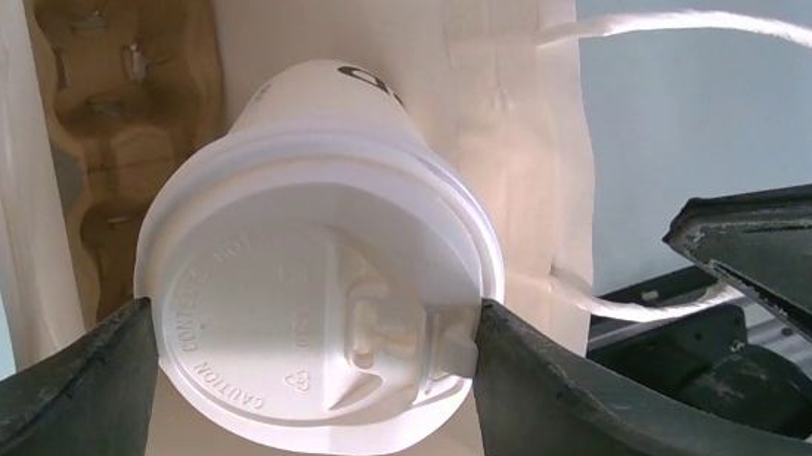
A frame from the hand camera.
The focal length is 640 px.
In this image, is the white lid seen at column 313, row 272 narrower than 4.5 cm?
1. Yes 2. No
2.
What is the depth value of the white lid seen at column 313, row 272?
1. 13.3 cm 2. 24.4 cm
1.
